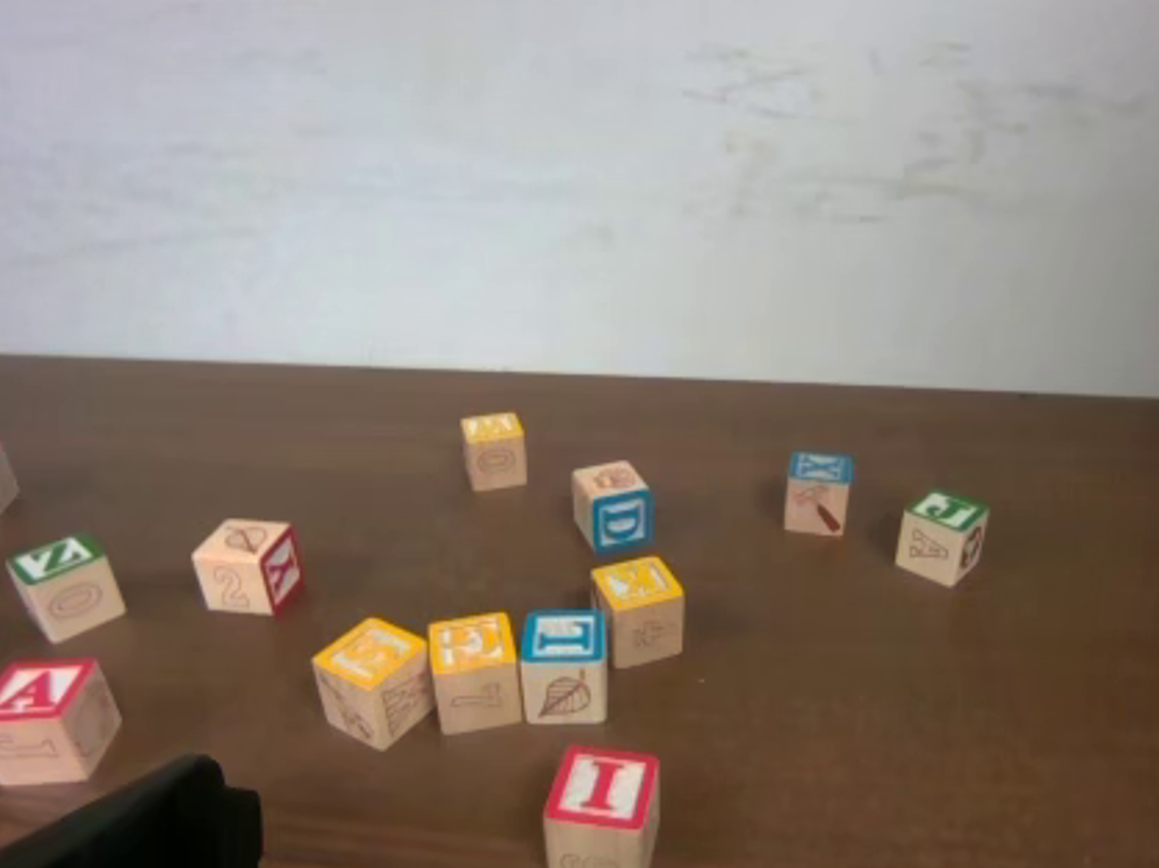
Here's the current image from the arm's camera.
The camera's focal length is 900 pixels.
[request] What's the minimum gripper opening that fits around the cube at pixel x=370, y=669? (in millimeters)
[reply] 47
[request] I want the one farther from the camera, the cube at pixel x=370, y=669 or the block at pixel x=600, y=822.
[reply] cube
